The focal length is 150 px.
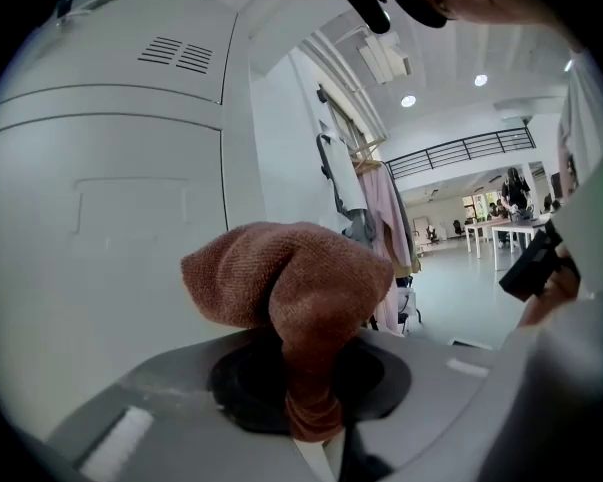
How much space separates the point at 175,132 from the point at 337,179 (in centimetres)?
67.5

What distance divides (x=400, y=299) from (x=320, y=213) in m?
1.20

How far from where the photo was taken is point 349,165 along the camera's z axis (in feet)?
2.27

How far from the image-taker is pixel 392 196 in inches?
25.07

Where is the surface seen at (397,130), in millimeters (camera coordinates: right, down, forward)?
(3149, -3641, 3826)

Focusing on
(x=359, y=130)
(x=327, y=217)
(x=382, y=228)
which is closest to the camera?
(x=327, y=217)

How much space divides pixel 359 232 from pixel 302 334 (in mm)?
703

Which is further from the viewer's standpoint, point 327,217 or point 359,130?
point 359,130

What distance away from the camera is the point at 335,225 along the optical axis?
0.55 m

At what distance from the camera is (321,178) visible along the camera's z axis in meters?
0.60

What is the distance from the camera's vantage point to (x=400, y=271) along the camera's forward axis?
70.1cm

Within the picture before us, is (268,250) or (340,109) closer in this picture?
(268,250)

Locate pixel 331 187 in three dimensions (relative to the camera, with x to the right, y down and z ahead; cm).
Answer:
(12.7, -22.8, 61.5)

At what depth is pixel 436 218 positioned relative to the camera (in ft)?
15.35

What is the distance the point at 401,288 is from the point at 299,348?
1626 mm

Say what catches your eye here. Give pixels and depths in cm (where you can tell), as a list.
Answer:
- locker door (97, 246)
- cloth (296, 284): 6.1 cm

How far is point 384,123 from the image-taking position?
12.642 feet

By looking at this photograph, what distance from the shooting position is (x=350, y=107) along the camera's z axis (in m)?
3.08
